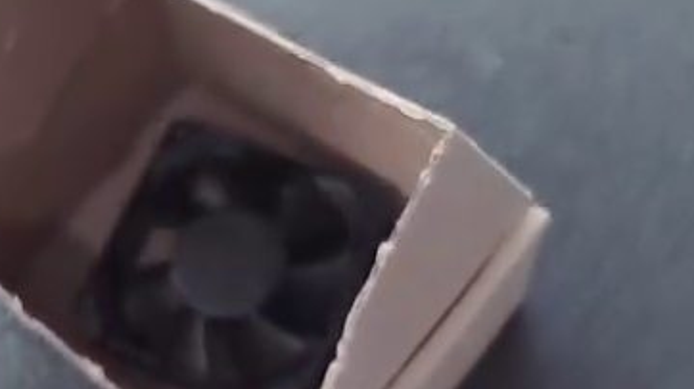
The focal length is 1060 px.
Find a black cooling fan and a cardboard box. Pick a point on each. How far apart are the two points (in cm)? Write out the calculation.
Black cooling fan: at (231, 271), depth ≈ 39.0 cm
Cardboard box: at (48, 50), depth ≈ 36.0 cm
Difference across the image ≈ 10.2 cm
Depth difference = 39.0 - 36.0 = 3.0 cm
Distance = √(difference across the image² + depth difference²) = √(10.2² + 3.0²) = 10.6 cm
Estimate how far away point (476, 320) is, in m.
0.323
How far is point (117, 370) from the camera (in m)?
0.412
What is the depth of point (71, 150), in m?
0.411
